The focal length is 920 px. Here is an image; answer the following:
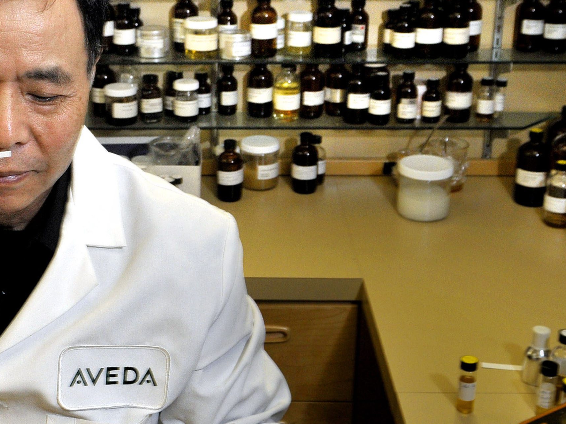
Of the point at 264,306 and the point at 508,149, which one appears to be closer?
the point at 264,306

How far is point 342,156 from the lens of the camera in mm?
2826

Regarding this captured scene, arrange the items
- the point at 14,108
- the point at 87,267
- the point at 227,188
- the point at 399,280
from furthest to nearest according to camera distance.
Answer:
the point at 227,188 > the point at 399,280 > the point at 87,267 > the point at 14,108

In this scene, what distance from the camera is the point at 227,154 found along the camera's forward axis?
100 inches

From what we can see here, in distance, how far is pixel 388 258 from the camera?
90.5 inches

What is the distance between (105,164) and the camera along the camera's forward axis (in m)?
1.38

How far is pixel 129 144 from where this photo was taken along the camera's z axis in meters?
2.47

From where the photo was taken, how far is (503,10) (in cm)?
265

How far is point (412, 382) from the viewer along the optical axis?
1.79m

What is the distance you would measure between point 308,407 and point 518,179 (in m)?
0.89

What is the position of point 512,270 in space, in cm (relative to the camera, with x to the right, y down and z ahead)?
(55, 14, 227)

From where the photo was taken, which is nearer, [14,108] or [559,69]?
[14,108]

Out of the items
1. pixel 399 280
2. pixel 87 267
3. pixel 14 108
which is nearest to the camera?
pixel 14 108

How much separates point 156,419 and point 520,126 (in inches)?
64.9

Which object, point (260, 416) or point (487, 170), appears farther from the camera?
point (487, 170)

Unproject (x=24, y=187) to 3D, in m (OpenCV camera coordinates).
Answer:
(-0.33, -0.03, 1.15)

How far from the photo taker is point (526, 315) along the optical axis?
2.05 metres

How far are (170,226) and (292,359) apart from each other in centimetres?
100

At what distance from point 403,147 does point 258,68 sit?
20.2 inches

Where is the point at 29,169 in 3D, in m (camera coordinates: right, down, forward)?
(-0.32, -0.05, 1.14)

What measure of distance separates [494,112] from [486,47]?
0.65 ft

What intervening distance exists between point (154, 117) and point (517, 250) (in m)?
1.04

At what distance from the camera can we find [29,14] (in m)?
1.07
